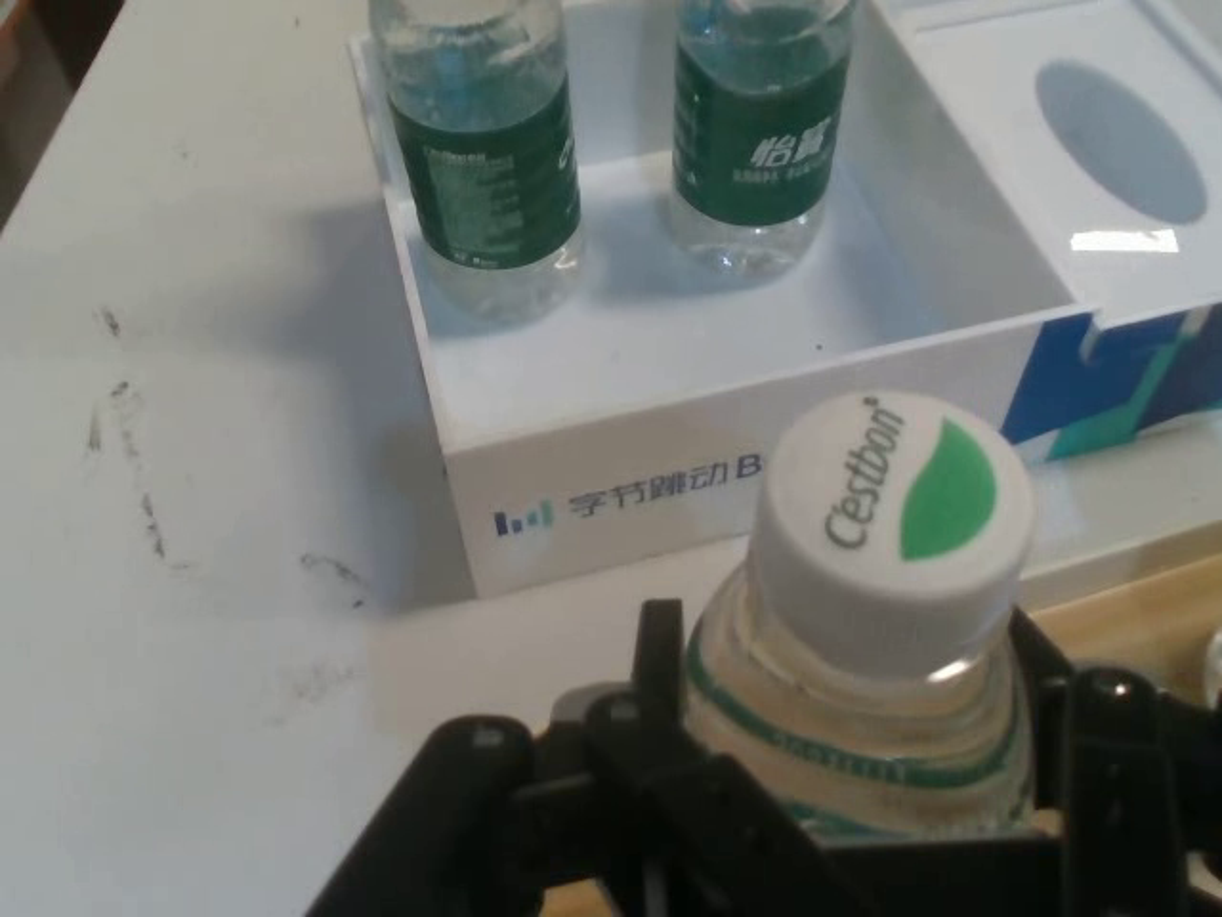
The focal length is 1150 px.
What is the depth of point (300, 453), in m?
0.405
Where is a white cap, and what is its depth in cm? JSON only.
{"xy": [898, 507], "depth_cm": 14.1}
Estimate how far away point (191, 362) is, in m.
0.430
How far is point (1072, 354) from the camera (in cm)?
34.7
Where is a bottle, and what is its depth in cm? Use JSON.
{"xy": [478, 75], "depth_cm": 34.6}
